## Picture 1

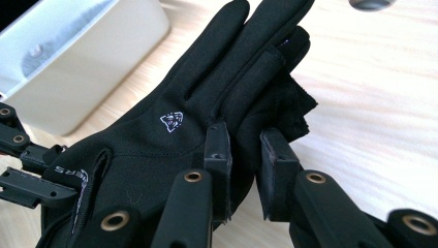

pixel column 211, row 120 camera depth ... 0.10 m
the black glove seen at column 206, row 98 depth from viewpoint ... 0.11 m
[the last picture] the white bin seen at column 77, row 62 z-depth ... 0.29 m
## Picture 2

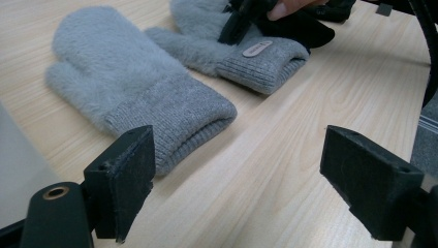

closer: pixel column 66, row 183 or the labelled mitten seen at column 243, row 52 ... pixel column 66, row 183
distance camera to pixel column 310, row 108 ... 0.22 m
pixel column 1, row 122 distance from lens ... 0.18 m
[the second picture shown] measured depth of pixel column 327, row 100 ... 0.22 m
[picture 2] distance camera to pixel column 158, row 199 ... 0.15 m
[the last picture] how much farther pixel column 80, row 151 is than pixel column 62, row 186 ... 0.11 m
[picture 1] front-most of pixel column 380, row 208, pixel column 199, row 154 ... pixel column 199, row 154
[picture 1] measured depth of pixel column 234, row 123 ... 0.09 m
